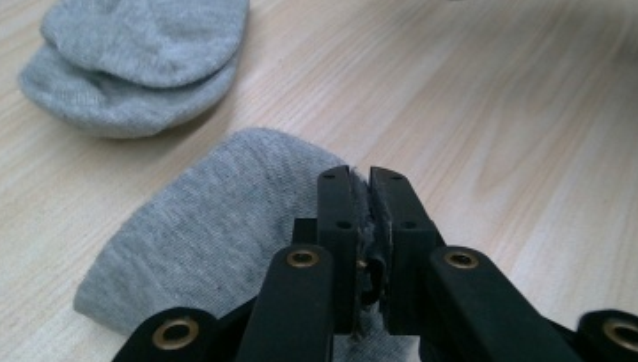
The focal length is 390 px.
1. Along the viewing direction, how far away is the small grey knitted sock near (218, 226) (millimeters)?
106 mm
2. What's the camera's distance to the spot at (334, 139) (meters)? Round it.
0.15 m
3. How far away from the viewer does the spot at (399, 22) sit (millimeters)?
187 mm
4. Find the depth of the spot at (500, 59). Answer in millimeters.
179 mm
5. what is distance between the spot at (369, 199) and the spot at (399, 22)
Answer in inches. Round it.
5 in
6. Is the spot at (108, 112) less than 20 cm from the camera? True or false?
true
